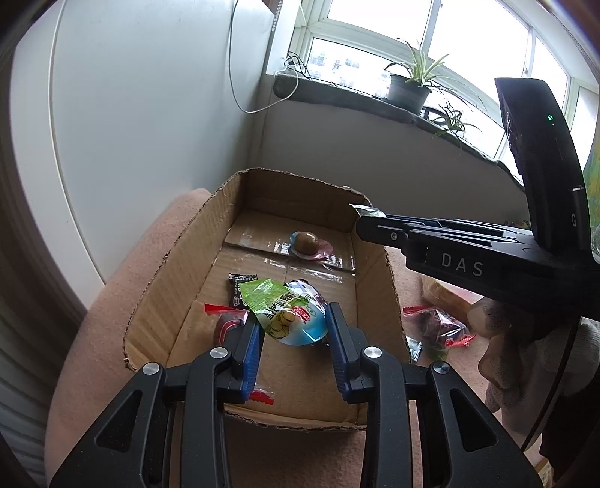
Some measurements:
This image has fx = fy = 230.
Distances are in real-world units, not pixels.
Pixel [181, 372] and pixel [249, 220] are 23.8 cm apart.
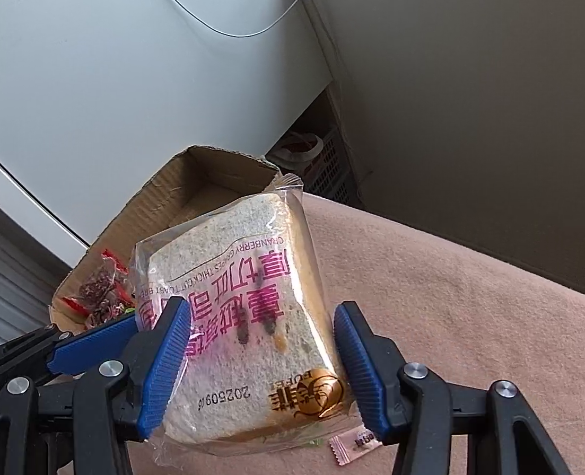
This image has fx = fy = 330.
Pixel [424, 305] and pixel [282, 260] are 15.6 cm apart.
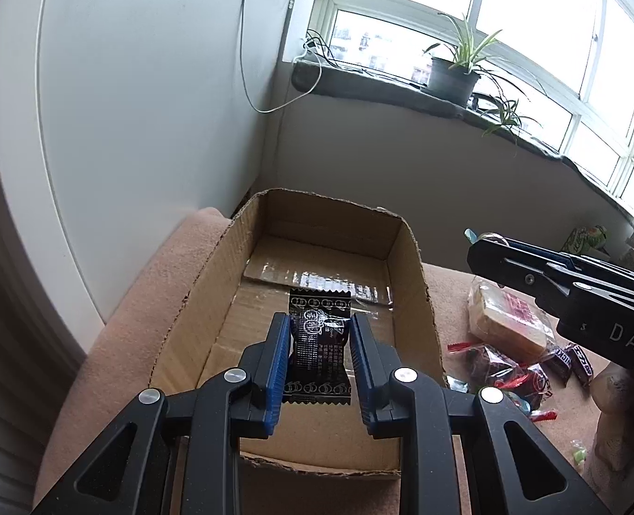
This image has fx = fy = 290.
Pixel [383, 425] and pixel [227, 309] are 20.6 cm apart.
